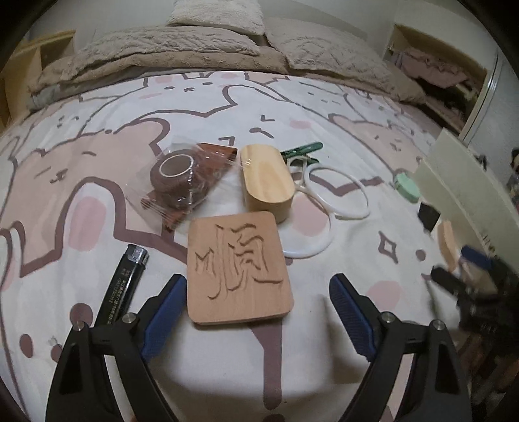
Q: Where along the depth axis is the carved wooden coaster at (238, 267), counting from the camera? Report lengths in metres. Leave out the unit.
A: 0.119
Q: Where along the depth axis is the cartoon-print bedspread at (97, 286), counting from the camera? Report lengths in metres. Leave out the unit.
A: 0.103
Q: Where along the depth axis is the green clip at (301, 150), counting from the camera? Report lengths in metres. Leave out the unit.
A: 0.203
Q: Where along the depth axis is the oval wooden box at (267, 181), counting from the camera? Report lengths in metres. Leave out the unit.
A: 0.155
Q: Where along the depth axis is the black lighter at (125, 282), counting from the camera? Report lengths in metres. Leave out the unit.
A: 0.108
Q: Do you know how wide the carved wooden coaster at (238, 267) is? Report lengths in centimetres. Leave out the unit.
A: 6.1
